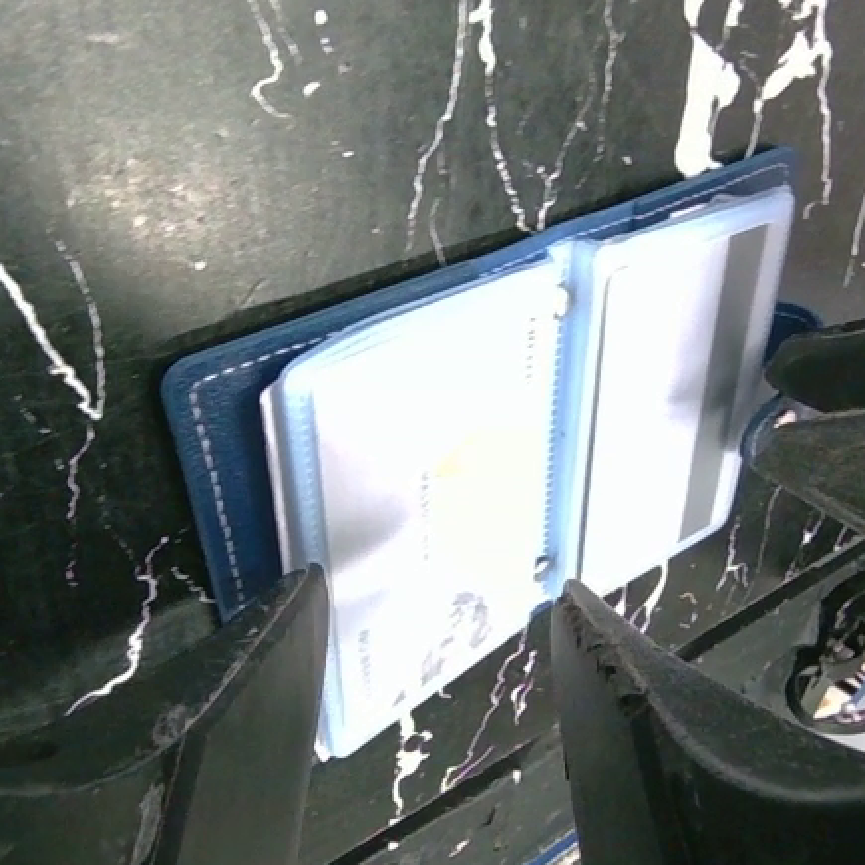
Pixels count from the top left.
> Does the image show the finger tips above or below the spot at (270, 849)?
above
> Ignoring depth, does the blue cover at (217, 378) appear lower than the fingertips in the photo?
no
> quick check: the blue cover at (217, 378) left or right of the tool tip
left
